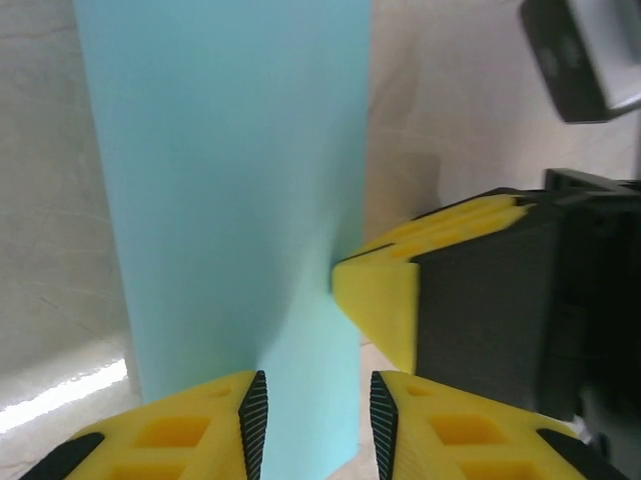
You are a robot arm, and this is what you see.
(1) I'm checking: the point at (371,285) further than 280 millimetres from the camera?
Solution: nope
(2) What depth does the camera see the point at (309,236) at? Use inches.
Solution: 5.1 inches
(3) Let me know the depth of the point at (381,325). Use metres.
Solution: 0.116 metres
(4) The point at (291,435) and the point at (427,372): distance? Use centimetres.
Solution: 6.9 centimetres
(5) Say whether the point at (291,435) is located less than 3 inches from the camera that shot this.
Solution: nope
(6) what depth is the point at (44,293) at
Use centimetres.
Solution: 9.1 centimetres
